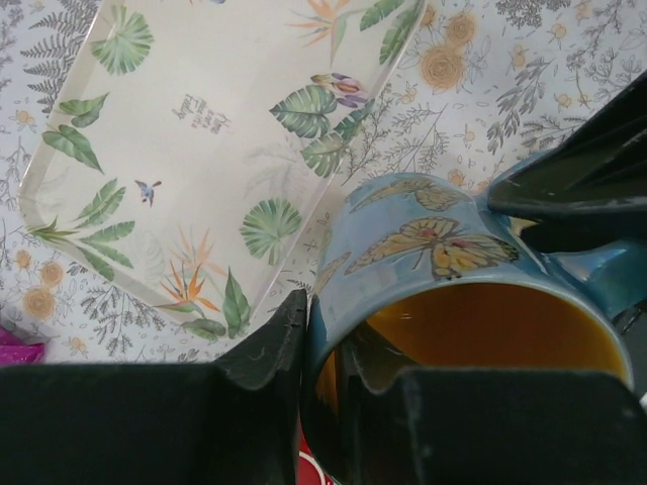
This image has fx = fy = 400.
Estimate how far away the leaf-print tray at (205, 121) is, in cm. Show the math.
Real span ≈ 30.9 cm
Edges: (86, 41), (330, 178)
Span in the image = √((330 − 86)² + (178 − 41)²) = 280 px
Depth = focal length × real span / span in the image = 400 × 30.9 / 280 = 44.1 cm
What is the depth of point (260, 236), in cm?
43.6
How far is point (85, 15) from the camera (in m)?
0.435
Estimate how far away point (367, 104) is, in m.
0.413
